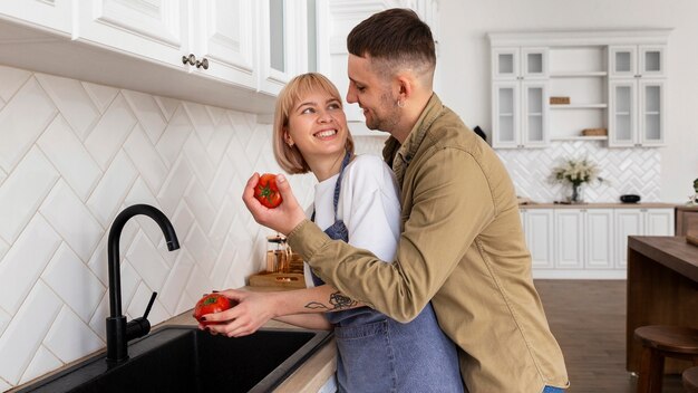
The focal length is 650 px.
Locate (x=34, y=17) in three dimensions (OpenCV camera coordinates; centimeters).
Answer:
(-46, -26, 95)

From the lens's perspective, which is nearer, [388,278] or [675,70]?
[388,278]

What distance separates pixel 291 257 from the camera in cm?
277

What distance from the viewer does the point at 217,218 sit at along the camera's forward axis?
2354mm

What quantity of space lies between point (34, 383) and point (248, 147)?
1349 millimetres

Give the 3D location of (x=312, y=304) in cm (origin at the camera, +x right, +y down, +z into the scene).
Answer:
(-8, 24, 143)

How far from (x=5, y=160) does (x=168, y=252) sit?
69 centimetres

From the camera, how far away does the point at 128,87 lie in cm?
178

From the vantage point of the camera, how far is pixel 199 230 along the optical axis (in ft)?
7.29

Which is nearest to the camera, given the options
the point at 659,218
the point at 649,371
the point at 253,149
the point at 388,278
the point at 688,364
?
the point at 388,278

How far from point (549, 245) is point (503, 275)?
6.70 m

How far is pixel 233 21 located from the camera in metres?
1.67

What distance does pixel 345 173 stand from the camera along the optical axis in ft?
4.91

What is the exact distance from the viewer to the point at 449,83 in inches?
334

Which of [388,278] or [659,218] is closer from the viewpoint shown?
[388,278]

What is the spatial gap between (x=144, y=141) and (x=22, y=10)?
39.0 inches

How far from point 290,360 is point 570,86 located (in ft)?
24.7

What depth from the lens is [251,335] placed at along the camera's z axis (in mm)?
1885

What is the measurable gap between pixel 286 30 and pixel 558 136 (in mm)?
6681

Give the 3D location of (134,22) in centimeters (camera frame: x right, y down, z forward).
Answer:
(-40, -32, 120)

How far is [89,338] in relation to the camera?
1.67 m

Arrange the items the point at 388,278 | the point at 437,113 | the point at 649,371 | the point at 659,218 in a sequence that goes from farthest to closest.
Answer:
the point at 659,218
the point at 649,371
the point at 437,113
the point at 388,278
